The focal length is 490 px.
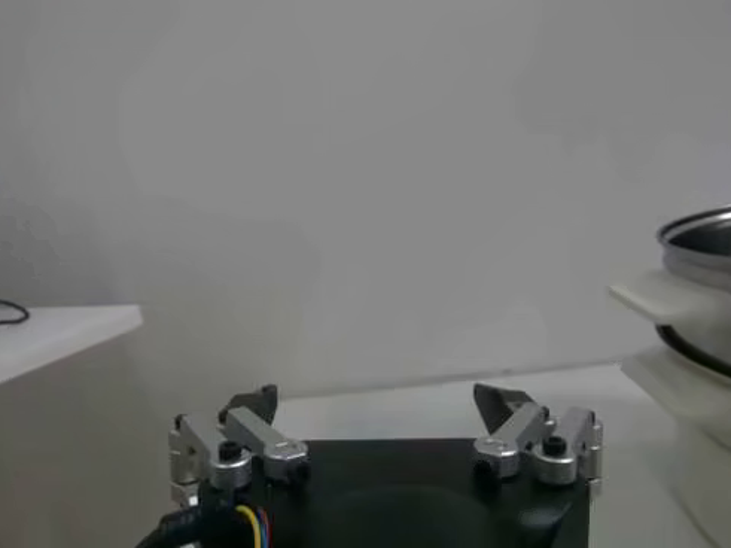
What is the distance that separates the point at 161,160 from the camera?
692 mm

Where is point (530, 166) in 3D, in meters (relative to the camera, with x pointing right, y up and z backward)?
(0.212, 0.139, -0.643)

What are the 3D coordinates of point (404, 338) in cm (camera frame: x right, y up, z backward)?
(5.4, -9.3, -70.5)

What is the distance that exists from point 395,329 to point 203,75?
1.443ft

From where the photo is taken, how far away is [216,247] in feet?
2.33

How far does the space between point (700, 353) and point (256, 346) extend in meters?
0.56

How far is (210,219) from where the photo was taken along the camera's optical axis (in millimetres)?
701

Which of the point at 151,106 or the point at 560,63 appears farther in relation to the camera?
the point at 151,106

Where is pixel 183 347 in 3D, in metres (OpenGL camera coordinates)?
(-0.281, -0.114, -0.745)

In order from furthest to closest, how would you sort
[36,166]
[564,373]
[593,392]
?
1. [36,166]
2. [564,373]
3. [593,392]

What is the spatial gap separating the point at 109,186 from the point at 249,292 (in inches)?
10.17

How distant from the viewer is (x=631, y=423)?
0.53m

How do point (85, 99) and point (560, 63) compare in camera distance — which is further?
point (85, 99)

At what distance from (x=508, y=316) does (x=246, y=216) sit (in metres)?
0.39

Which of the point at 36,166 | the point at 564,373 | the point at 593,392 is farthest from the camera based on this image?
the point at 36,166

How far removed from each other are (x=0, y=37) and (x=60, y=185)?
218mm

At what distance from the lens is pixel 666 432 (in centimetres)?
50.1

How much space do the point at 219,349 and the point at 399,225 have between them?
0.33m

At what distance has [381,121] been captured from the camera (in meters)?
0.65

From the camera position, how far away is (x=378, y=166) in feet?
2.17

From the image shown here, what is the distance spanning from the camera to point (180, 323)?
2.421 ft

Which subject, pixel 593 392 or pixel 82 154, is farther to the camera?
pixel 82 154

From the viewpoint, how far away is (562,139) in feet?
2.08
